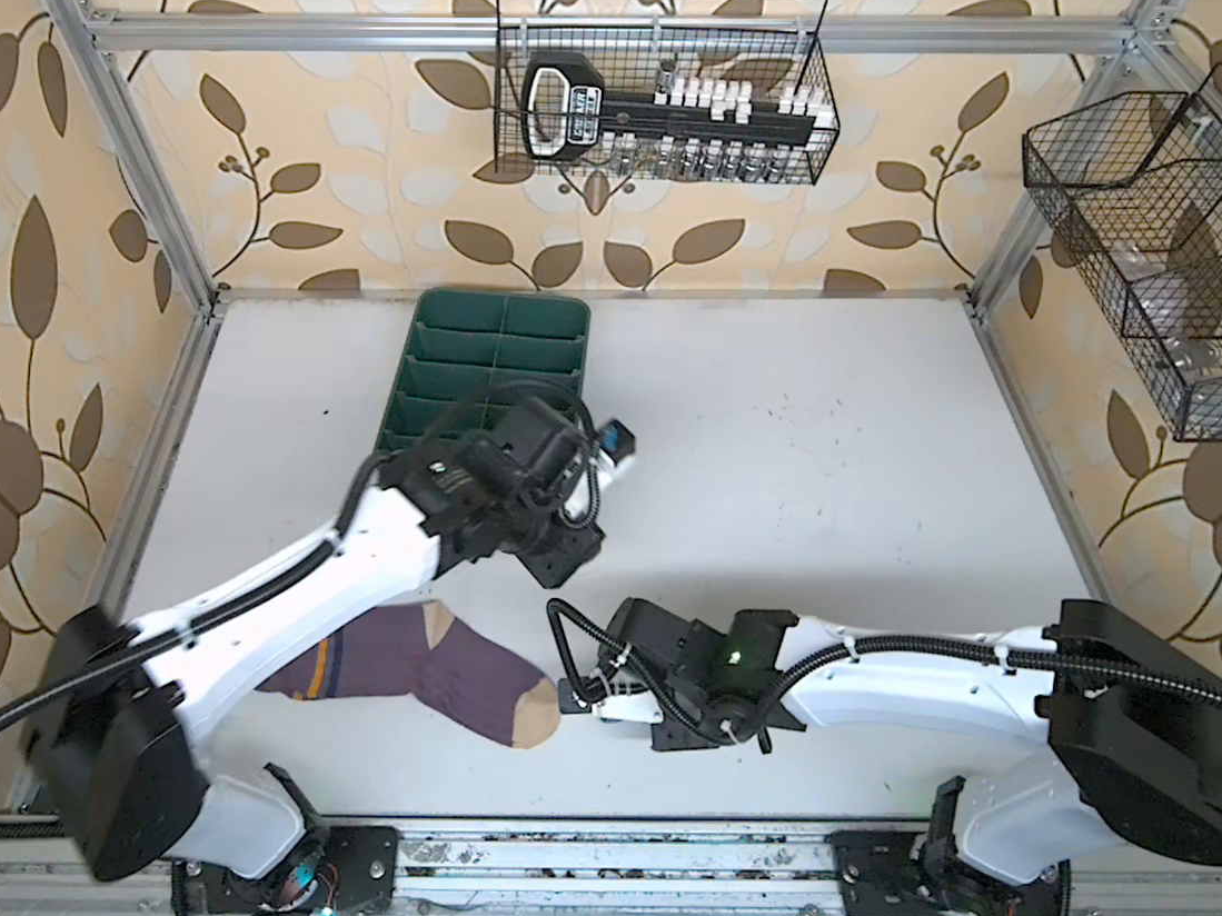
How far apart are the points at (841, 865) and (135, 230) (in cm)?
110.3
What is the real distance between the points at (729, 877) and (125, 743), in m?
0.596
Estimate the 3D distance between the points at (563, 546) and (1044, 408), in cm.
81.4
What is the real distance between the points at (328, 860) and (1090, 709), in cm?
64.0
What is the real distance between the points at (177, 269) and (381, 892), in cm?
86.9
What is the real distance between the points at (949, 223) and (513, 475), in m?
0.874
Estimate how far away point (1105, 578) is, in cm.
99.0
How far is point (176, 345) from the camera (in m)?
1.227
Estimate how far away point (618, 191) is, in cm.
112.5
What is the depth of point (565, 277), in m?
1.252
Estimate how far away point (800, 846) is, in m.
0.768
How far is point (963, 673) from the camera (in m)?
0.489
